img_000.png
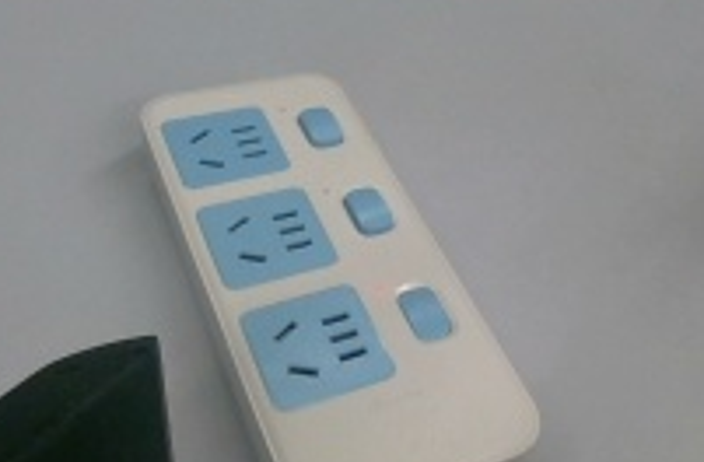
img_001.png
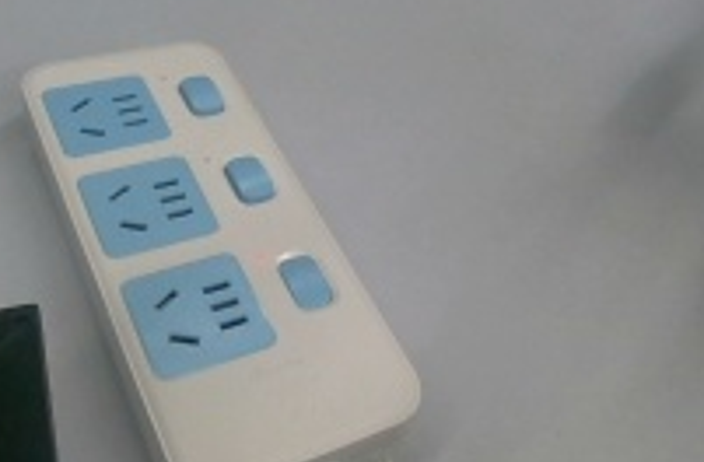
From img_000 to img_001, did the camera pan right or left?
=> Right
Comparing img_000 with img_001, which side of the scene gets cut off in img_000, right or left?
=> Right
